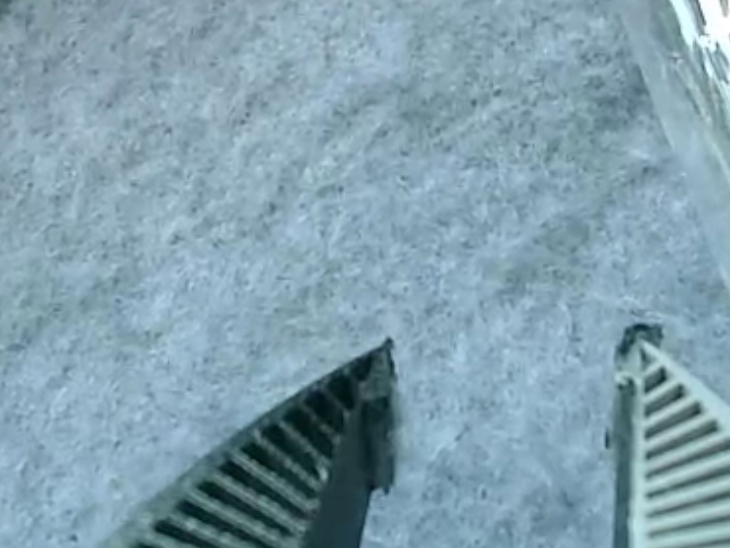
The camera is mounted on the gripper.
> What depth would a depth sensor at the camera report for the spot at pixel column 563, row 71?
190 mm
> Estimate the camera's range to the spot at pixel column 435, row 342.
179 mm
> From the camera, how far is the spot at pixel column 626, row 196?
175 mm
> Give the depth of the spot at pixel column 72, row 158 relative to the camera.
236 mm
